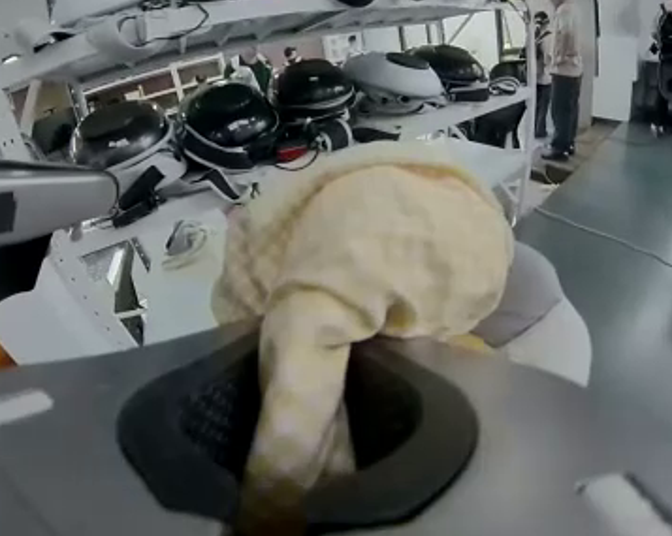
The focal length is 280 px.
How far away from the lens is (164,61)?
0.776 meters

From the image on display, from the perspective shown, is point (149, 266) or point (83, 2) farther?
point (149, 266)

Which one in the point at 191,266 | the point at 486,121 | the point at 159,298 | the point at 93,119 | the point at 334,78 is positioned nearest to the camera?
the point at 93,119

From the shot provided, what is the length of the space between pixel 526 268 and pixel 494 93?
30.23 inches

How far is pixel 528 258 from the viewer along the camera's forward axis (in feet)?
2.684

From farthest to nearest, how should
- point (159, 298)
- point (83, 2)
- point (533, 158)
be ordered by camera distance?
1. point (533, 158)
2. point (159, 298)
3. point (83, 2)

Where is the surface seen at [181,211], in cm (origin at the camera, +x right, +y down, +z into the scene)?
(-36.9, -11.9, 61.5)

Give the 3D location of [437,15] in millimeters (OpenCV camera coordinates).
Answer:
(578, -1257, 1060)

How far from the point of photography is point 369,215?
9.5 centimetres

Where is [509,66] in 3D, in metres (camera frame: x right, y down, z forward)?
(1.147, -1.177, 1.354)

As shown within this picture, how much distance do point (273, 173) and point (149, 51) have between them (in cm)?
40.3

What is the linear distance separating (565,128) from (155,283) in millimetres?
3146

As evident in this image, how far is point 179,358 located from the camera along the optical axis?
0.075 m

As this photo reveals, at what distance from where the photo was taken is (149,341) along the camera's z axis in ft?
2.715

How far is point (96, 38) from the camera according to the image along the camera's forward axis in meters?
0.309

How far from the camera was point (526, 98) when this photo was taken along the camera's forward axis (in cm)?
108.6

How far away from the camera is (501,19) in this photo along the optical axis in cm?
305.2

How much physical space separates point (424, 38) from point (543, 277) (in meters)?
6.028

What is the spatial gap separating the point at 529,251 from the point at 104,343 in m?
1.293

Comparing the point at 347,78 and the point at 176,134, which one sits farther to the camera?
the point at 347,78

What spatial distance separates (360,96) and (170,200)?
74.9 centimetres

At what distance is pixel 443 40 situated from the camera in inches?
50.73

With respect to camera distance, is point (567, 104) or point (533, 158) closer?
point (567, 104)
